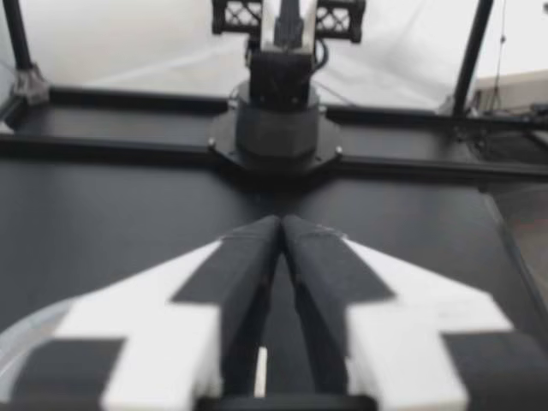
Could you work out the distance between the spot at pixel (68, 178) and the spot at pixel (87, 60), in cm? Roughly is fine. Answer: Roughly 33 centimetres in a straight line.
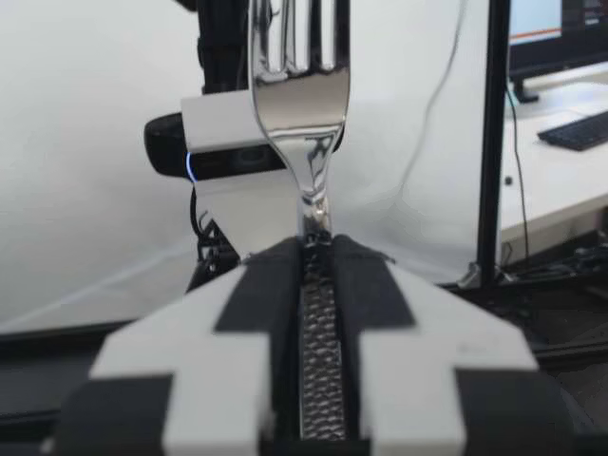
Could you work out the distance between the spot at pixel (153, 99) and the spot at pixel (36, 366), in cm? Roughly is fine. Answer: Roughly 35 centimetres in a straight line.
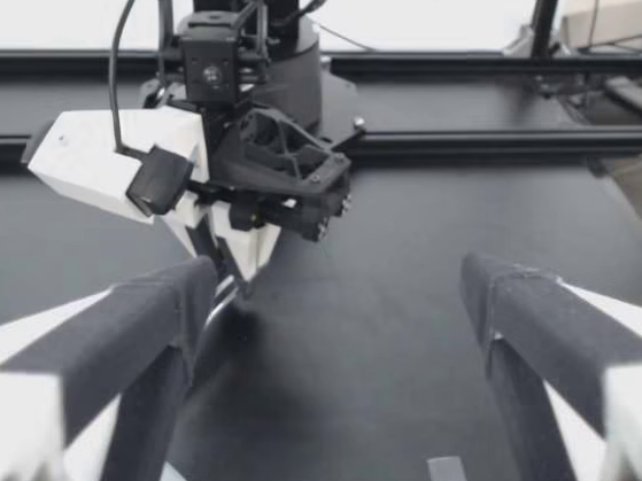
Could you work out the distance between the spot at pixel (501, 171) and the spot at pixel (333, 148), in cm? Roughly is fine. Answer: Roughly 14 centimetres in a straight line.
